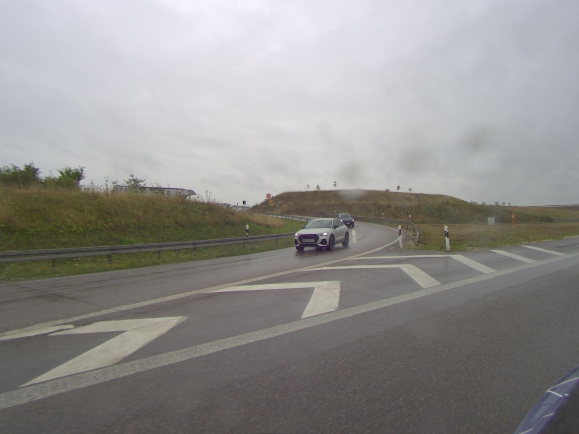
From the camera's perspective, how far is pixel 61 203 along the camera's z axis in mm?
17075

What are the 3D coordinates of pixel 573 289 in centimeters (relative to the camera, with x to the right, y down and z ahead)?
(570, 140, 758)

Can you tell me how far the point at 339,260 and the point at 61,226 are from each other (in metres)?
12.6

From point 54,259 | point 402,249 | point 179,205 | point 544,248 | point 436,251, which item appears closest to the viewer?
point 54,259

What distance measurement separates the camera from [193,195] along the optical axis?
26.5m

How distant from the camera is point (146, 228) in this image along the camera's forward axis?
1927 cm

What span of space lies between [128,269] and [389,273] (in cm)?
776

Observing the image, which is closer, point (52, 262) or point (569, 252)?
point (52, 262)

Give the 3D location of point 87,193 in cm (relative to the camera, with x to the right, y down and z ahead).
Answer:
(-1111, -125, 1910)

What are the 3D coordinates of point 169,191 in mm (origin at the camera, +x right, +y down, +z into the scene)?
(-8695, -1733, 25454)

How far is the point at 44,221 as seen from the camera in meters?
15.2

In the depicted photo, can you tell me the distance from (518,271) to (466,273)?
159cm

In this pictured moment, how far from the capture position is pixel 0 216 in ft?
46.1

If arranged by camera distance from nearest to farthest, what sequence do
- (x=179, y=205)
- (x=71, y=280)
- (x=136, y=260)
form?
(x=71, y=280), (x=136, y=260), (x=179, y=205)

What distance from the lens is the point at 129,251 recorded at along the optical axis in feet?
43.8

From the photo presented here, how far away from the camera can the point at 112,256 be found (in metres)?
13.1

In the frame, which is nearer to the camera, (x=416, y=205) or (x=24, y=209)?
(x=24, y=209)

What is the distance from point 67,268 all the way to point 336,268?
921 cm

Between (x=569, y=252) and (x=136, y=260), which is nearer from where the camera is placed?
(x=136, y=260)

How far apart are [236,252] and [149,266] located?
18.9ft

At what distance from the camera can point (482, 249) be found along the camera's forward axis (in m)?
15.7

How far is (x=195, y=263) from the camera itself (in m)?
12.7

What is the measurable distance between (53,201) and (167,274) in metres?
11.0
